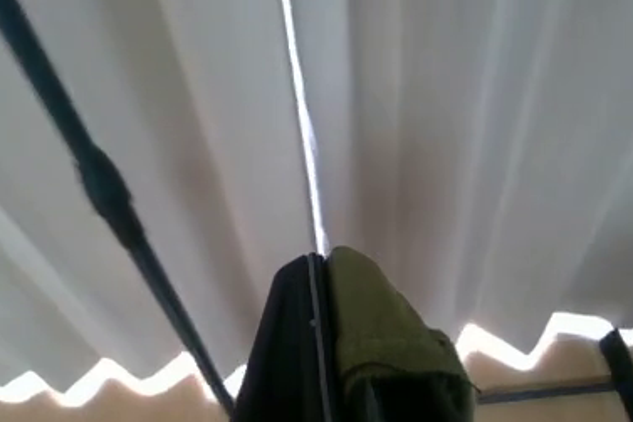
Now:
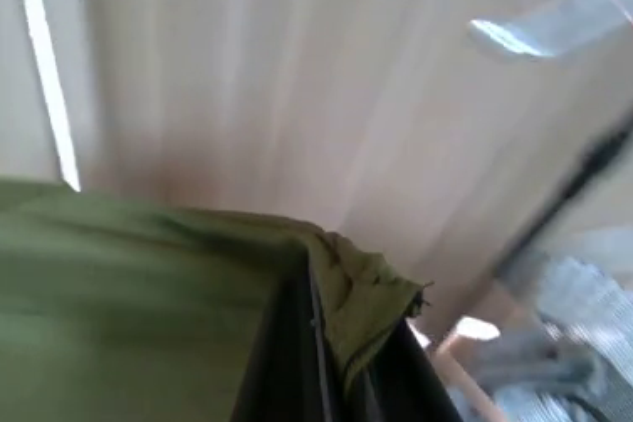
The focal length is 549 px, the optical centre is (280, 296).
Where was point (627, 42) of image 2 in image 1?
out of view
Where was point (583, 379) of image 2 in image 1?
out of view
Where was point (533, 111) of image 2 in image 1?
out of view
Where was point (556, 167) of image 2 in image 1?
out of view
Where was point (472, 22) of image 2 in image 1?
out of view
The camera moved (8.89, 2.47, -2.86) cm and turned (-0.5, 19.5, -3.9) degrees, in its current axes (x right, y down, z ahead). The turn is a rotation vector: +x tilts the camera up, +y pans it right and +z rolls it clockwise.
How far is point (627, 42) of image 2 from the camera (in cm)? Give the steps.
Match in image 1: out of view, so can't triangulate
Depth ≈ 68.1 cm
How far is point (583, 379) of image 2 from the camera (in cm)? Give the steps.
Match in image 1: out of view, so can't triangulate
Depth ≈ 72.1 cm
